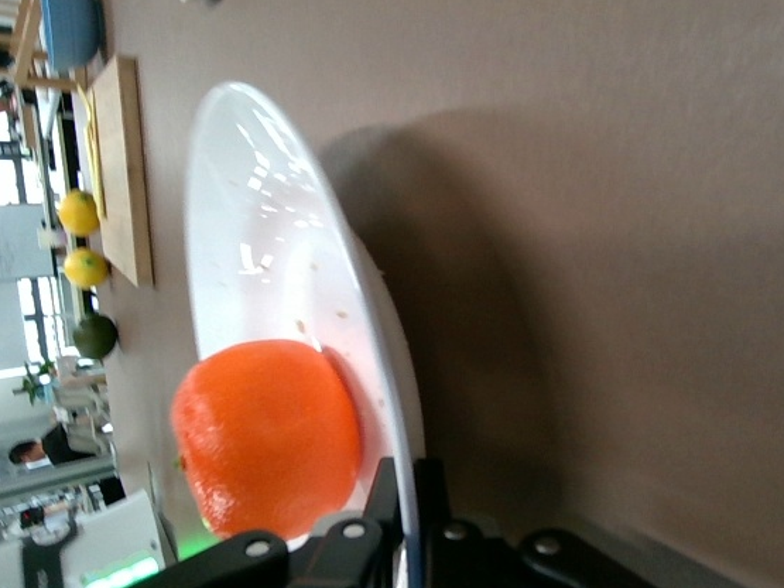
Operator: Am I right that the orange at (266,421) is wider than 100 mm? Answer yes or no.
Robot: no
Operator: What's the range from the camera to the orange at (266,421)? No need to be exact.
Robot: 186 mm
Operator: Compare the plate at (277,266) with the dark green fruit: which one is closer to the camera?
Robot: the plate
